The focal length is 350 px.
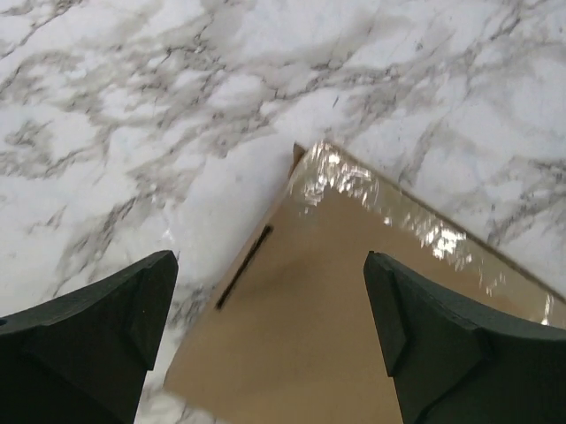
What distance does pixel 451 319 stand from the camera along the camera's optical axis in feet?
0.250

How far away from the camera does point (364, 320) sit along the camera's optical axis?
0.716 feet

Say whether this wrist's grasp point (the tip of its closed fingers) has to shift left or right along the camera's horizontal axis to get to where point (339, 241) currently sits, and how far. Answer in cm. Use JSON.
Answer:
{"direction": "right", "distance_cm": 3.9}

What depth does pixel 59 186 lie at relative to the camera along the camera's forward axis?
257 millimetres

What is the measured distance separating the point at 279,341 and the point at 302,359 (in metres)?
0.018

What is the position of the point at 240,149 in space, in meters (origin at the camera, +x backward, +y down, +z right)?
(-0.267, -0.051, -0.035)

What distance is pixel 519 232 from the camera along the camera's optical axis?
0.960 feet

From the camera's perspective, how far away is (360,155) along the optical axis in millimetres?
276

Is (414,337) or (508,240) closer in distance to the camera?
(414,337)

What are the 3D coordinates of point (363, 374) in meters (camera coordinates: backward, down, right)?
(-0.220, 0.102, 0.050)

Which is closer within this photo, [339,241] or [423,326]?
[423,326]

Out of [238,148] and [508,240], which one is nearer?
[238,148]

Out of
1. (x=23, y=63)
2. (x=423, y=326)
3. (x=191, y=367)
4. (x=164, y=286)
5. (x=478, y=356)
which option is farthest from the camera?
(x=23, y=63)

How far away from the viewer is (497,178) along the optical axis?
0.288m

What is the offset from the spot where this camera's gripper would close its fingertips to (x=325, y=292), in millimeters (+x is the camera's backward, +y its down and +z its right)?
(-66, 29, 31)

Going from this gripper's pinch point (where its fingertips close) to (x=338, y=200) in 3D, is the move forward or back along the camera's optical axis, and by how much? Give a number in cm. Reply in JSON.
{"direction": "forward", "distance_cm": 6.3}

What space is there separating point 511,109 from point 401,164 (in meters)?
0.106

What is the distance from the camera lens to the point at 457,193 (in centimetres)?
28.5

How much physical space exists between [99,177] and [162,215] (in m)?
0.054

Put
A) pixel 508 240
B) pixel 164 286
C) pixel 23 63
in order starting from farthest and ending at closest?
pixel 508 240
pixel 23 63
pixel 164 286

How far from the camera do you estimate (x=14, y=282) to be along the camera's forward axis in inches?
10.13

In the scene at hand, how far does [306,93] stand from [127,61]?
136 millimetres

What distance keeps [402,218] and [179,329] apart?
7.35 inches

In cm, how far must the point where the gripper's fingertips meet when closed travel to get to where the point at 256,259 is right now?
6.2

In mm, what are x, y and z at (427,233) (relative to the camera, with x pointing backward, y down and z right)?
(-218, 11, 90)

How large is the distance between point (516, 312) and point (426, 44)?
21.1 cm

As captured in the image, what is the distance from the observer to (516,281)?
0.225 meters
